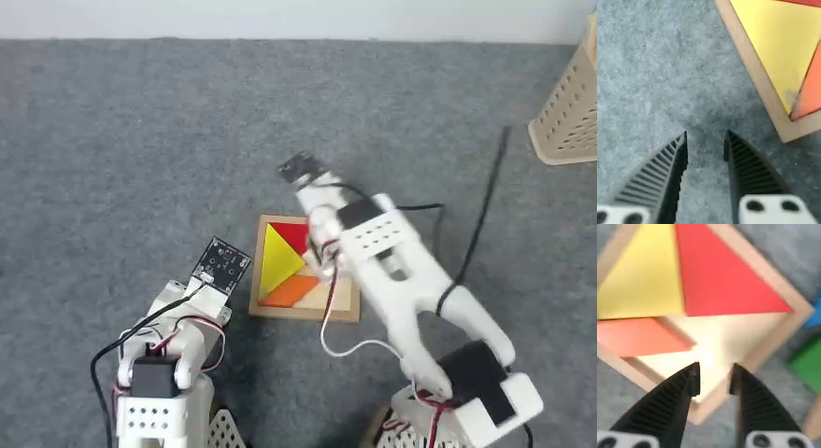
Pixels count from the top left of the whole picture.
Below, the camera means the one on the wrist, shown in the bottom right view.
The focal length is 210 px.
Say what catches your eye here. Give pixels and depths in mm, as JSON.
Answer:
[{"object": "orange parallelogram", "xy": [632, 338], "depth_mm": 143}, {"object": "red triangle", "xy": [721, 280], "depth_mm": 130}, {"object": "yellow triangle", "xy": [641, 280], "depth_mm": 130}, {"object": "tan triangle", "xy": [818, 420], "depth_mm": 166}]

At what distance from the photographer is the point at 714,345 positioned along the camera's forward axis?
0.15m

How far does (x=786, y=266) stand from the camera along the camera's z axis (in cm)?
13.6

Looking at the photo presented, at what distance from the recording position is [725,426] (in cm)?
17.7

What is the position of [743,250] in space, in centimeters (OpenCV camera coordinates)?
(2.1, -5.1, 12.6)

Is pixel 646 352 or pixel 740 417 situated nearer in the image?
pixel 740 417

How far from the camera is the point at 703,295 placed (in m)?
0.13

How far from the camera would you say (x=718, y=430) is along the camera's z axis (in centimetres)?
17.8

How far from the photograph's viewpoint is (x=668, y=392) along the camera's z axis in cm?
10.0

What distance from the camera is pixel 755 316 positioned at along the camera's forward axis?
14.5 cm

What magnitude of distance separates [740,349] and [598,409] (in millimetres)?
122

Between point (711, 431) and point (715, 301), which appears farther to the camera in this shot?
point (711, 431)

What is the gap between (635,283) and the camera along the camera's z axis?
0.428 feet

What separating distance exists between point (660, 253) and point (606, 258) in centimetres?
3.3

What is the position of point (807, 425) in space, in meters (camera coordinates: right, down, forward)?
(0.080, 0.072, 0.173)

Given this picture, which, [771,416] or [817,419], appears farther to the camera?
[817,419]

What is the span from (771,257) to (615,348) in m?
0.12

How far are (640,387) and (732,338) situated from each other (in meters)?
0.08
